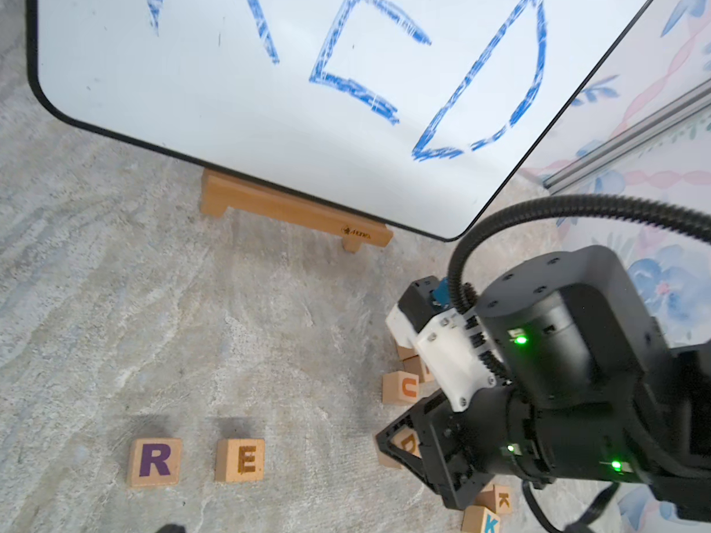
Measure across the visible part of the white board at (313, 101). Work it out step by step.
Physical size ≈ 43.8 cm
Opposite edges: (41, 101), (568, 101)
Size in pixels = 568 - 41 = 527 px
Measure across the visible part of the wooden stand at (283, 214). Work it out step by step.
Physical size ≈ 18.6 cm
Opposite edges: (202, 189), (383, 247)
Size in pixels = √((383 - 202)² + (247 - 189)²) = 190 px
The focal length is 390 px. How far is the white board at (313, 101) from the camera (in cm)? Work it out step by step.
Distance = focal length × physical size / size in pixels = 390 × 43.8 / 527 = 32.4 cm
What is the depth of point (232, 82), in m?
0.284
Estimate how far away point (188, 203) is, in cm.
35.7
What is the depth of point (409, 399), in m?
0.420
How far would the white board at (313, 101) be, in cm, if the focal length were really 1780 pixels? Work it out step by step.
Distance = focal length × physical size / size in pixels = 1780 × 43.8 / 527 = 147.9 cm
